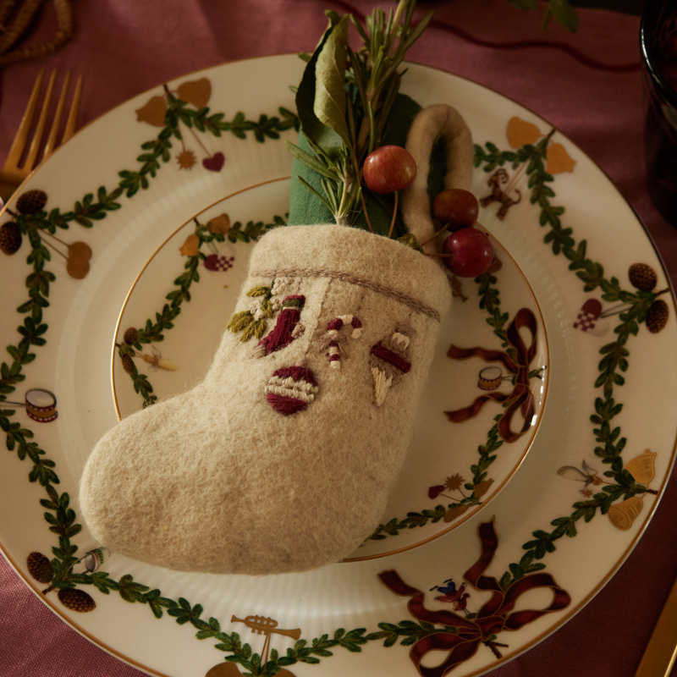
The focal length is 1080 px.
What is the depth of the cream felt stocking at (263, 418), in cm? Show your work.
Endpoints: (338, 224), (198, 570)
Actual size ≈ 12.2 cm
Apparent size = sqrt((338 - 198)^2 + (570 - 224)^2) = 373 px
Depth = focal length * actual size / apparent size = 1080 * 12.2 / 373 = 35.3 cm
